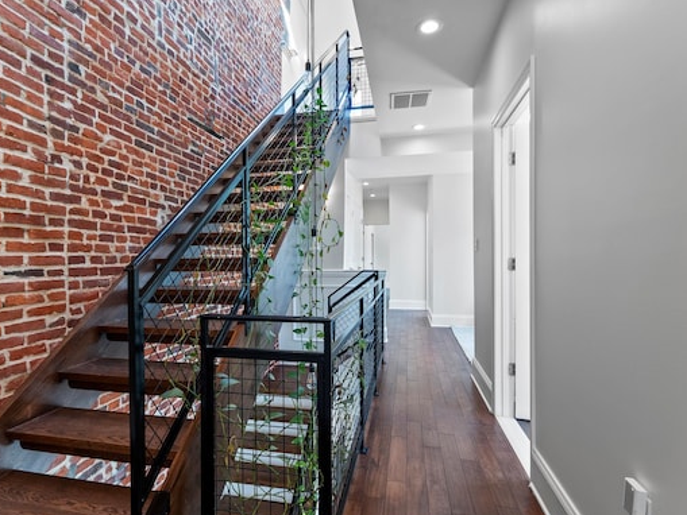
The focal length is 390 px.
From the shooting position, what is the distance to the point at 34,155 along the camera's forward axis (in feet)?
6.06

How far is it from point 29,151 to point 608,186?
248cm

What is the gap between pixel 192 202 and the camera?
1.86 meters

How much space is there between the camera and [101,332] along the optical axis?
2.18 meters

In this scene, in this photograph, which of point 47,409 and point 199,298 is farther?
point 199,298

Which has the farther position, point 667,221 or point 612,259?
point 612,259

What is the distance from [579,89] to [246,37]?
3638 millimetres

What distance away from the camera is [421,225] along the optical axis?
8.32m

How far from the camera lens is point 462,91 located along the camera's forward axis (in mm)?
4066

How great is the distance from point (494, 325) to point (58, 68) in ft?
10.4

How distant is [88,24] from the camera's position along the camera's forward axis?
2150mm

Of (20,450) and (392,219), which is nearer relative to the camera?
(20,450)

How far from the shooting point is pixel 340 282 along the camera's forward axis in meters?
4.95

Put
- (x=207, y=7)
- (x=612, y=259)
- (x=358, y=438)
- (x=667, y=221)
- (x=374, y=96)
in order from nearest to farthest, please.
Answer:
(x=667, y=221)
(x=612, y=259)
(x=358, y=438)
(x=207, y=7)
(x=374, y=96)

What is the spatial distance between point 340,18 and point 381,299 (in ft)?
21.8

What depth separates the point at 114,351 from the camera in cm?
226

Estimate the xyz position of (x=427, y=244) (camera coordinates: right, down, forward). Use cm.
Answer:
(169, -26, 803)

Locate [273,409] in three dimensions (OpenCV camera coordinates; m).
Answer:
(-0.38, 0.81, 2.05)

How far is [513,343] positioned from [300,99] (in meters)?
2.52

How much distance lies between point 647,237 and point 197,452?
1814 mm

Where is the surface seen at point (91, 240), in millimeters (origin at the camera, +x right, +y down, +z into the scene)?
(-1468, -98, 2183)

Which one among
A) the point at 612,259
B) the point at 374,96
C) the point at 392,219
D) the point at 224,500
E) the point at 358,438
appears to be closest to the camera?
the point at 612,259

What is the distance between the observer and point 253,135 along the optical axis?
2.49 metres
